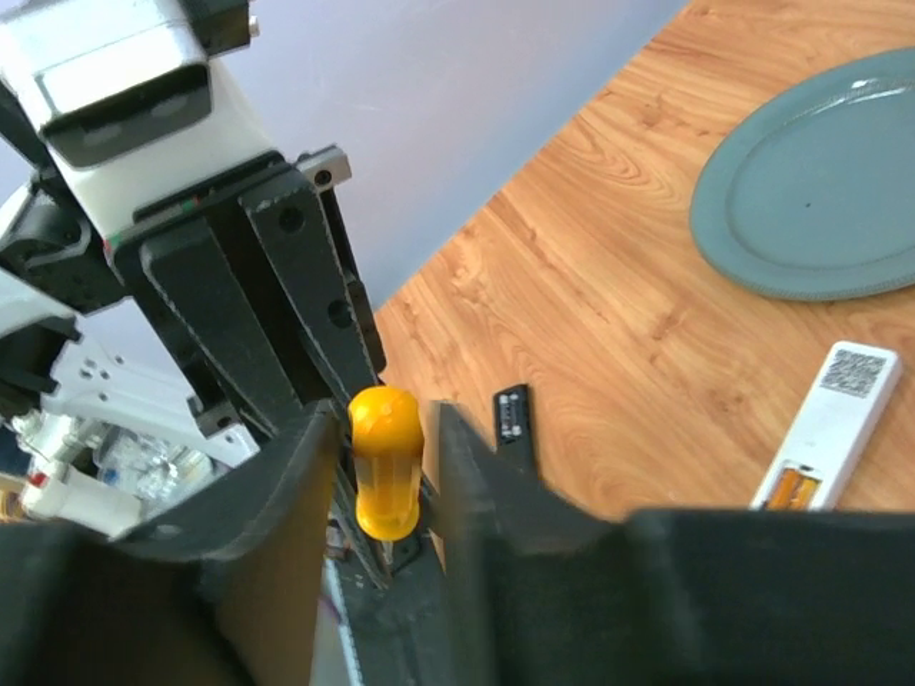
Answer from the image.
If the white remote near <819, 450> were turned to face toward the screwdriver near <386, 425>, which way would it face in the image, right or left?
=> left
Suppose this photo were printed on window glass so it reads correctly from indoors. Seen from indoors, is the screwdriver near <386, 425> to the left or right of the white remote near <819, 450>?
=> left
